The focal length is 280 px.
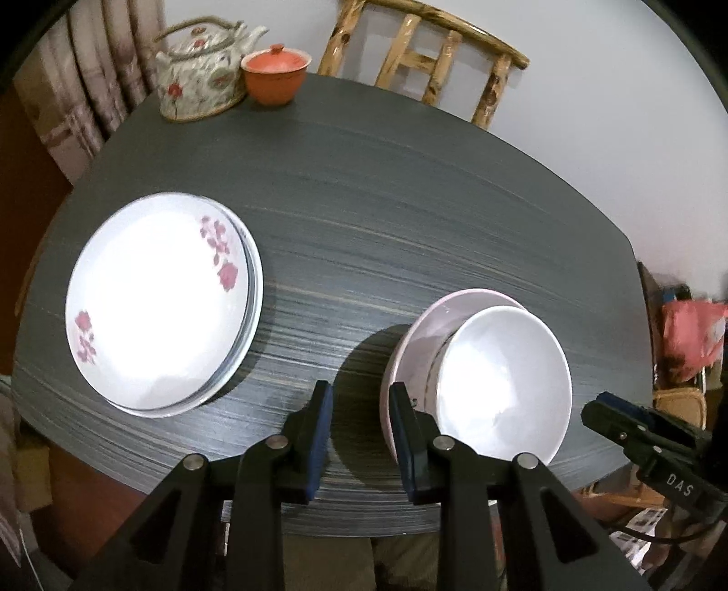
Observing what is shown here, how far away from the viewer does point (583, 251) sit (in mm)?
376

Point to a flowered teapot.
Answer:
(205, 68)

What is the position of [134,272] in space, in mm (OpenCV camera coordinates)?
(-186, -33, 175)

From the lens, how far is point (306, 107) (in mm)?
297

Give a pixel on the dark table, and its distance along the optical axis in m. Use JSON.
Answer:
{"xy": [410, 205], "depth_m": 0.285}

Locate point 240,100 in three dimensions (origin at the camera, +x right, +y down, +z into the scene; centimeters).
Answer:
(-16.4, -29.3, 27.7)

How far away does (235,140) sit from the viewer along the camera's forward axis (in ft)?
0.84

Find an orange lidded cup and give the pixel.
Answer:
(275, 77)

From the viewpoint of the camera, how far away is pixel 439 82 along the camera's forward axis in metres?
0.39

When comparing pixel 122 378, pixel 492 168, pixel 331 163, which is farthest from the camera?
pixel 492 168

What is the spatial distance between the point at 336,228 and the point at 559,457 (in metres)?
0.39

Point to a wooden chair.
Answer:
(423, 59)

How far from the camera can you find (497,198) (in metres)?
0.33

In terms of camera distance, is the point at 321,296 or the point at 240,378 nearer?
the point at 240,378

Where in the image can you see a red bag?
(687, 332)

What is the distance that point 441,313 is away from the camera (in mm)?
156

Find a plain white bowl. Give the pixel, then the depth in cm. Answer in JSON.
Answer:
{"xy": [501, 387], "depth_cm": 16.1}

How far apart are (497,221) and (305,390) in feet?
1.00

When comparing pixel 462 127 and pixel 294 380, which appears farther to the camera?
pixel 462 127

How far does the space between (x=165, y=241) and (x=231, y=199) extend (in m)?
0.08

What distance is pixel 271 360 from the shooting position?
0.688 ft

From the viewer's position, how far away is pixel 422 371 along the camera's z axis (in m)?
0.15

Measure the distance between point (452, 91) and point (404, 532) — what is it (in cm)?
77.2
